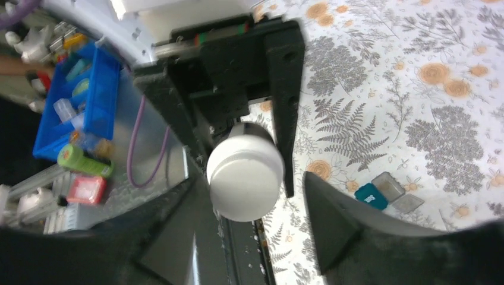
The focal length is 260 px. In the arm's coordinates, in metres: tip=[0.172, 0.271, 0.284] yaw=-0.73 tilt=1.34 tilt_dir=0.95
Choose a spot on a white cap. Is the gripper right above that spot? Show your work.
White cap: pixel (245, 167)
Going straight down, the gripper lands at: (253, 176)
Offset right in the picture: about 0.004 m
Offset up in the picture: about 0.001 m
Picture right, in the arm's axes = (cos(yaw), sin(yaw)) = (cos(-0.73), sin(-0.73)) = (0.745, -0.667)
Picture up, in the arm's axes = (-sin(yaw), cos(yaw)) = (0.667, 0.745)
Move = offset right * picture right + offset up * picture up = 0.004 * (0.745, -0.667) + 0.001 * (0.667, 0.745) = (0.004, -0.002) m
Target = tip + move = (0.172, 0.271) + (0.004, -0.002) = (0.176, 0.269) m
Length of the move = sqrt(0.004^2 + (-0.002)^2) = 0.004 m
Lined up (within 0.02 m)? 0.004 < 0.02, so yes
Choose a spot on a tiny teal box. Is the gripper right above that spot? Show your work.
Tiny teal box: pixel (368, 194)
Going straight down, the gripper lands at: (253, 176)
Offset right in the picture: about 0.051 m
Offset up in the picture: about 0.042 m, after correcting for the viewing angle (in raw pixels, the point is below the landing spot)
Picture right, in the arm's axes = (cos(yaw), sin(yaw)) = (cos(-0.73), sin(-0.73)) = (0.745, -0.667)
Picture up, in the arm's axes = (-sin(yaw), cos(yaw)) = (0.667, 0.745)
Move = offset right * picture right + offset up * picture up = 0.051 * (0.745, -0.667) + 0.042 * (0.667, 0.745) = (0.066, -0.003) m
Target = tip + move = (0.172, 0.271) + (0.066, -0.003) = (0.238, 0.268) m
Length of the move = sqrt(0.066^2 + (-0.003)^2) = 0.066 m
Lined up (within 0.02 m)? 0.066 >= 0.02, so no
